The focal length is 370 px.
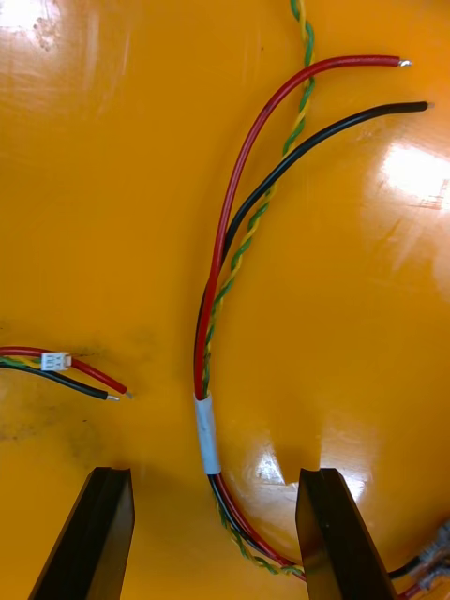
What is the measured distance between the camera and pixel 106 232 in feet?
0.279

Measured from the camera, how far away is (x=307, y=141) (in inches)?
2.94

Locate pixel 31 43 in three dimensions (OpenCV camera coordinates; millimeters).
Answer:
(-37, -51, 73)

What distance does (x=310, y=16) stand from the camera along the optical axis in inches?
2.90

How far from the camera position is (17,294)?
0.291 feet

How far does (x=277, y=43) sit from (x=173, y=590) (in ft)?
0.516

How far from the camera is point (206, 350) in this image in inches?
3.67

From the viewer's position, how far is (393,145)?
0.267ft

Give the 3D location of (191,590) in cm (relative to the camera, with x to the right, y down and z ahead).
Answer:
(-0.8, 9.6, 12.1)

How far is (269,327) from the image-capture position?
9.4cm

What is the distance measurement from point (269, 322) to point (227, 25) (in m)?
0.065

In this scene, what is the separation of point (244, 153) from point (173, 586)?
13.3 cm

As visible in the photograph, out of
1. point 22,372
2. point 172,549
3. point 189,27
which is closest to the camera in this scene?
point 189,27

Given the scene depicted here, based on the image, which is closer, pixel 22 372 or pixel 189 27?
pixel 189 27

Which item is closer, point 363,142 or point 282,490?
point 363,142

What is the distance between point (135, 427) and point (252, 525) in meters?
0.049

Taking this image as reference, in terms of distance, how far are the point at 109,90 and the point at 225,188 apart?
1.23 inches

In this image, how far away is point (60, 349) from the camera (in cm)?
9.3

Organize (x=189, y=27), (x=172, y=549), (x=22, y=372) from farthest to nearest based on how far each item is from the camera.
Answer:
(x=172, y=549) → (x=22, y=372) → (x=189, y=27)

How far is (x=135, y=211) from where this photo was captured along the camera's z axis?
84mm

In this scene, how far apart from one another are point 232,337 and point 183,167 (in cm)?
4.3

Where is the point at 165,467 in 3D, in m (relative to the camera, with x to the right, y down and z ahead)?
(-0.015, 0.048, 0.106)

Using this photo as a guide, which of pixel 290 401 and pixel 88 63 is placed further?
pixel 290 401
